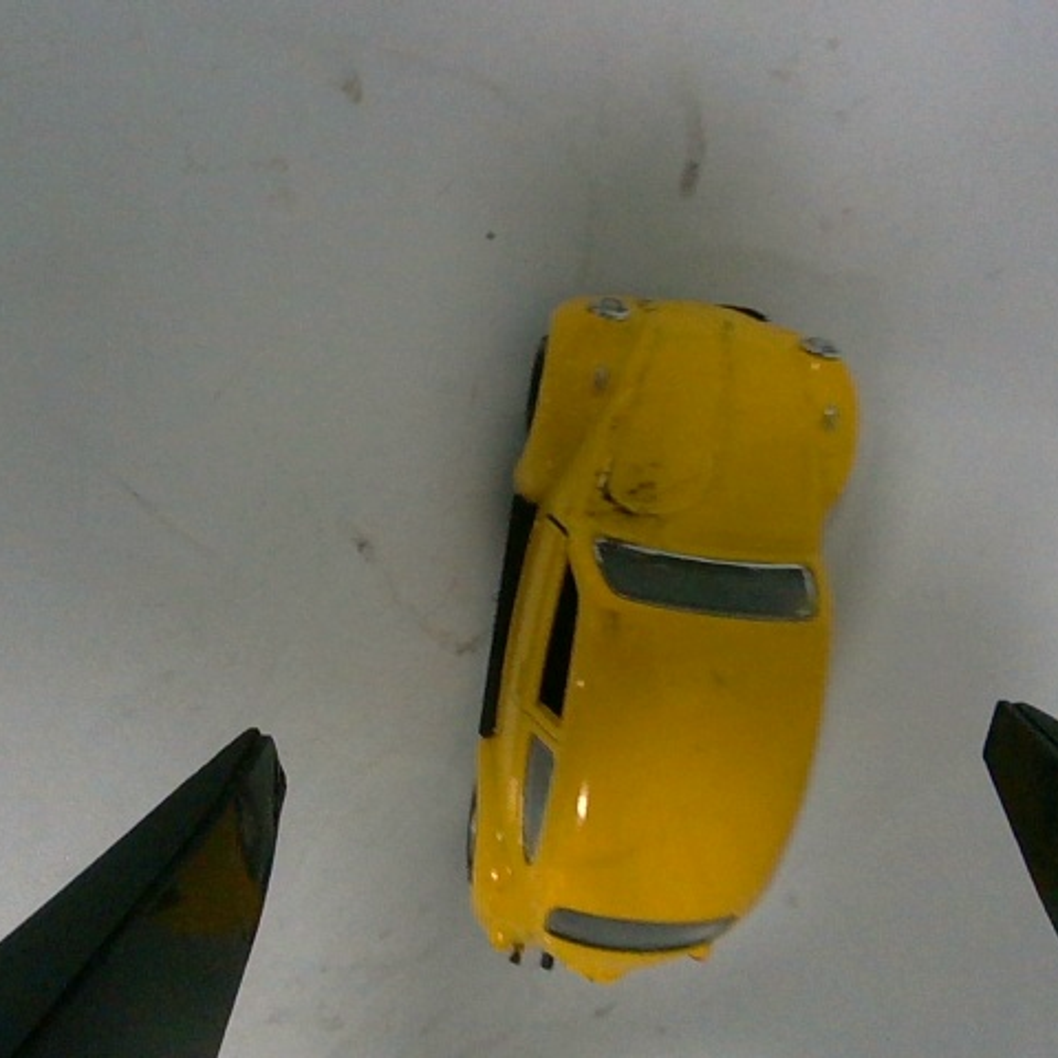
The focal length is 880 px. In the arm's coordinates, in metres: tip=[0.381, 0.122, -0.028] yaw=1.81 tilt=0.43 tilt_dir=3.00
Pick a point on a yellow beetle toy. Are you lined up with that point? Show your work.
Yellow beetle toy: pixel (668, 640)
Where the gripper would land: (591, 733)
Gap right in the picture ≈ 0.009 m
Gap up in the picture ≈ 0.010 m
Picture right, in the arm's axes = (cos(yaw), sin(yaw)) = (cos(1.81), sin(1.81)) = (-0.237, 0.972)
Picture up, in the arm's axes = (-sin(yaw), cos(yaw)) = (-0.972, -0.237)
Move = gap right × picture right + gap up × picture up = 0.009 × (-0.237, 0.972) + 0.010 × (-0.972, -0.237) = (-0.012, 0.006) m
Target = tip + move = (0.381, 0.122) + (-0.012, 0.006) = (0.369, 0.128) m
Distance to move = √((-0.012)² + 0.006²) = 0.013 m
Lined up (within 0.02 m)? 0.013 < 0.02, so yes
